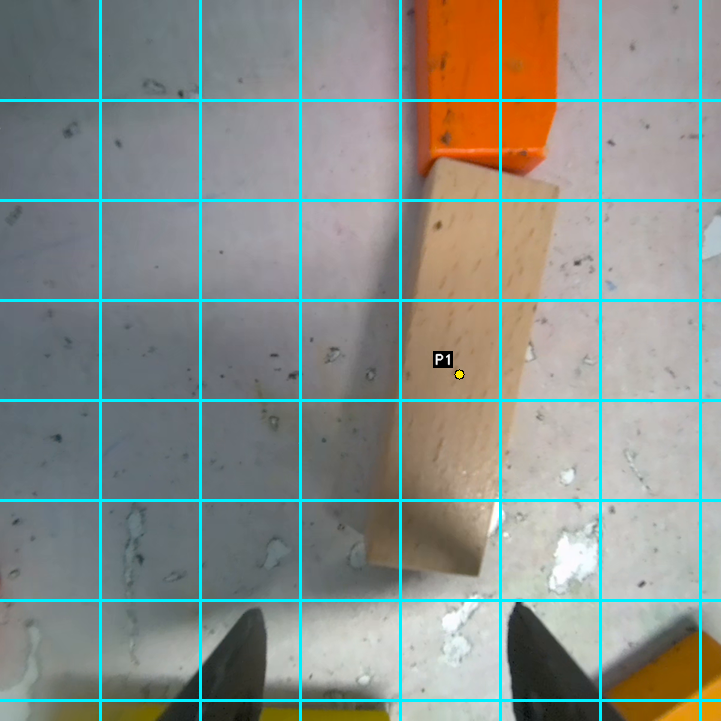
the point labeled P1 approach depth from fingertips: 0.8 inches
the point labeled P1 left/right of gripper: right
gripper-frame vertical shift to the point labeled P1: 1.9 inches up
